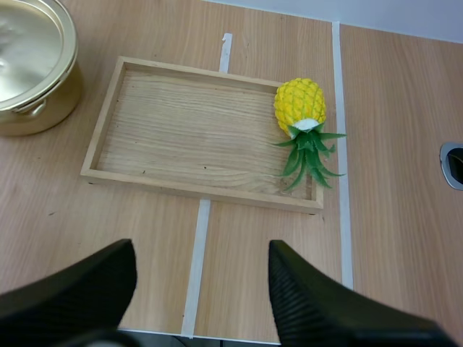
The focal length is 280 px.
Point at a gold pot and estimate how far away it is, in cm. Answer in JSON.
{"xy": [40, 79], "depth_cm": 27.1}
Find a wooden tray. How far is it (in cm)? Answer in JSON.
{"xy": [181, 130], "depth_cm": 33.6}
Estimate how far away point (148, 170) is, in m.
0.315
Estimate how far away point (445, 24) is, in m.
0.425
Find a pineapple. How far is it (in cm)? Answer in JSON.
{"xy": [299, 104], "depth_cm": 30.0}
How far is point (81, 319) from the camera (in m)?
0.083
